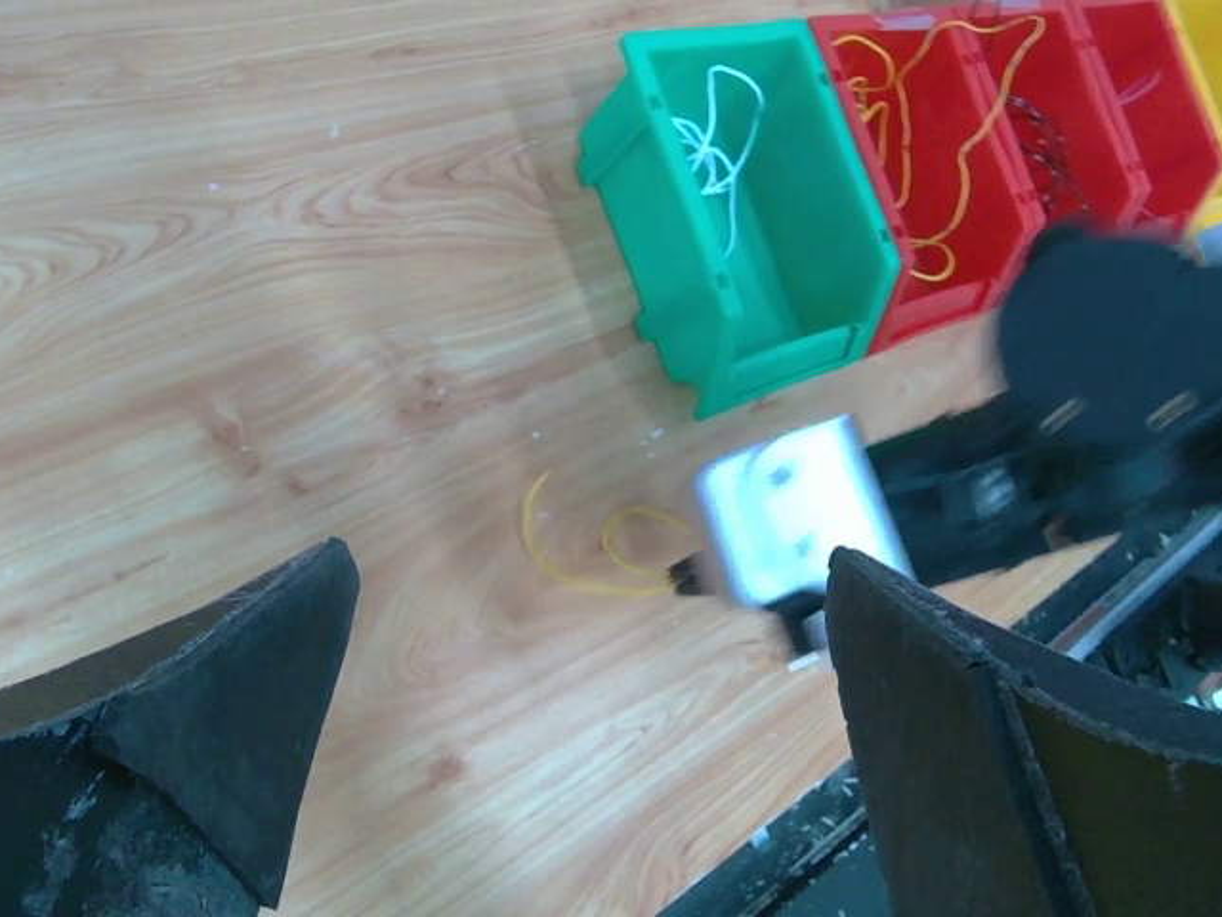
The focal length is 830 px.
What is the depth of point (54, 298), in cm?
33.2
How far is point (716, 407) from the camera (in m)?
0.42
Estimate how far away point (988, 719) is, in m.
0.09
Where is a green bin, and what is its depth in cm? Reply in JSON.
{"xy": [760, 316], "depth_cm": 48.5}
